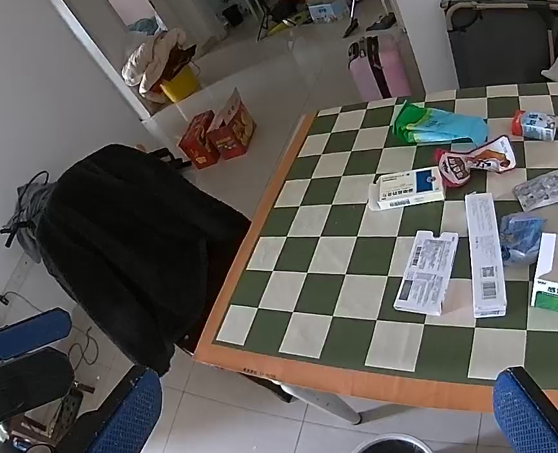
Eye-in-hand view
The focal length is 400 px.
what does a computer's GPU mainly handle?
graphics and parallel computation
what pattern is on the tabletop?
dark green and cream checks
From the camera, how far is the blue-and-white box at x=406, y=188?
Roughly 695 mm
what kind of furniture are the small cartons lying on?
a table
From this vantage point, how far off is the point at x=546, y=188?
Roughly 557 mm
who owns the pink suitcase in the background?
The photo doesn't show who owns the suitcase, so I can't tell.
